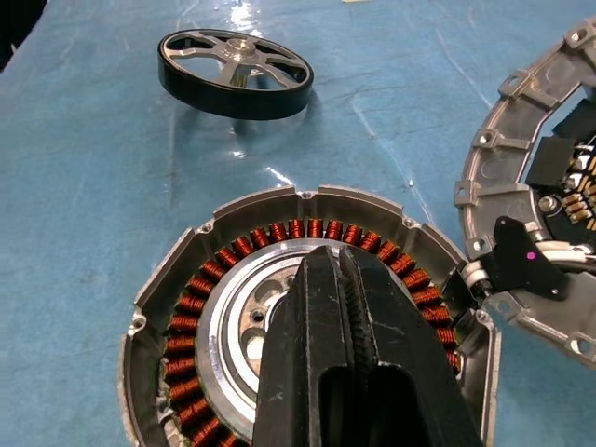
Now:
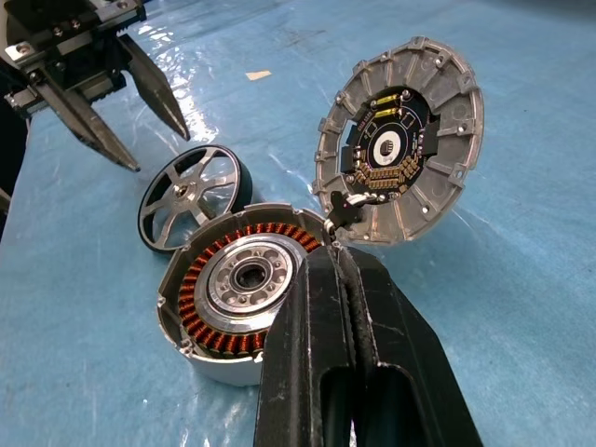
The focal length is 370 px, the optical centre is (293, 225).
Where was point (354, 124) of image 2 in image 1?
[588, 99]
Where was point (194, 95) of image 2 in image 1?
[264, 3]
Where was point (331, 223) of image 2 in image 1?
[480, 274]
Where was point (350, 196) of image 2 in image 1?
[544, 241]
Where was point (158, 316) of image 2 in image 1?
[124, 355]
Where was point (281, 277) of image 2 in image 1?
hidden
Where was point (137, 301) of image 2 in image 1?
[109, 278]
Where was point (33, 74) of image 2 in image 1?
out of view
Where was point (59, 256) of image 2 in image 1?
[23, 168]
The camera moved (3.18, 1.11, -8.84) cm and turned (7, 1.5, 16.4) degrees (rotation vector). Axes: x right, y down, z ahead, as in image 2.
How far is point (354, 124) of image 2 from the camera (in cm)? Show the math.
Match in image 1: (588, 99)
Lens distortion: small
Without the rotation = (588, 99) rotated by (-7, -1.5, -16.4) degrees = (522, 78)
Disparity in x = 522 - 354 = 168 px
Pixels from centre = 522 - 293 = 229 px
Depth = (focal length * move right - pixels from centre * move ahead) / disparity = (370 * 3.18 - 229 * (-8.84)) / 168 = (1176.6 - (-2024.36)) / 168 = 3200.96 / 168 = 19.1 cm
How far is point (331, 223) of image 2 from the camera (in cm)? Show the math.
Match in image 1: (480, 274)
Lens distortion: small
Without the rotation = (480, 274) rotated by (-7, -1.5, -16.4) degrees = (483, 265)
Disparity in x = 483 - 331 = 152 px
Pixels from centre = 483 - 293 = 190 px
Depth = (focal length * move right - pixels from centre * move ahead) / disparity = (370 * 3.18 - 190 * (-8.84)) / 152 = (1176.6 - (-1679.6)) / 152 = 2856.2 / 152 = 18.8 cm
